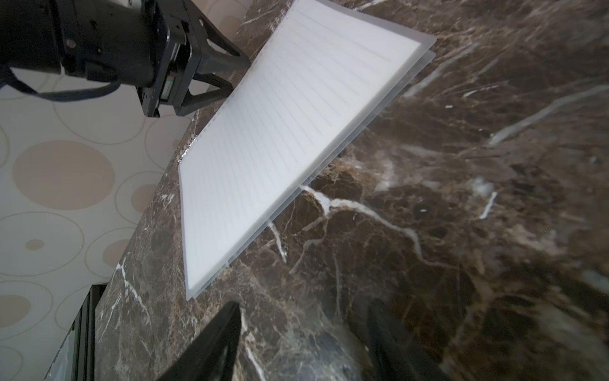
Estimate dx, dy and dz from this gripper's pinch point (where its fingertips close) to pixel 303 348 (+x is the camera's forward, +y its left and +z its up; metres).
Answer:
(0.025, 0.000, -0.033)

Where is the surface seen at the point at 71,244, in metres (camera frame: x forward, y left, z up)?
(0.357, 0.389, -0.086)

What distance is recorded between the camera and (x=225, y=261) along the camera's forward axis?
18.6 centimetres

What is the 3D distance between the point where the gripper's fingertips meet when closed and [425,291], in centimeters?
5.5

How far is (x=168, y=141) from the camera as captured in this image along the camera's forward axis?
15.72 inches

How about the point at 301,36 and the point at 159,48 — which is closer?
the point at 159,48

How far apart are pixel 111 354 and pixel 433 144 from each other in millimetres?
410

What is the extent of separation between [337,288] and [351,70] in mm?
147

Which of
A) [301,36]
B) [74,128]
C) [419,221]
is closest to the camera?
[419,221]

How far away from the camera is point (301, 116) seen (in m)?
0.184

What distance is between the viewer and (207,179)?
25.2 centimetres

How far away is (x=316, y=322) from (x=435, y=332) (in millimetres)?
59

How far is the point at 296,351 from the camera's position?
0.122 m

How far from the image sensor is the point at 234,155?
0.756 feet

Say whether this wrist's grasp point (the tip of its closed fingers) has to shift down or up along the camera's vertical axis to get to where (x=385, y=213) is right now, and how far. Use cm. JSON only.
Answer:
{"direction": "up", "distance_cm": 3.8}

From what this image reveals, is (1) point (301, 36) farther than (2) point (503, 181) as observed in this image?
Yes

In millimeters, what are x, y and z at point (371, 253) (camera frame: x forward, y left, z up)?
(115, -37, -32)

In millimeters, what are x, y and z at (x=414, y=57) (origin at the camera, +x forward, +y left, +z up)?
(136, -72, 79)

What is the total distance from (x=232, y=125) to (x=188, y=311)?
186 millimetres

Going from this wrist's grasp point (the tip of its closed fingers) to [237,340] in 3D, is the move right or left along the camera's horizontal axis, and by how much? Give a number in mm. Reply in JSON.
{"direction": "left", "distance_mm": 29}

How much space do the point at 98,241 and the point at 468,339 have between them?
524 millimetres

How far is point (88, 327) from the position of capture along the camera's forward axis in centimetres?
34.0

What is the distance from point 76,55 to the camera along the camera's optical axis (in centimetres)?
14.8

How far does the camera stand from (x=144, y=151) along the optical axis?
381 mm

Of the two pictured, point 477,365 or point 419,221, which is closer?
point 477,365

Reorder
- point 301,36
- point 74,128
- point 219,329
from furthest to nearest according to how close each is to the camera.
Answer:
point 74,128 > point 301,36 > point 219,329
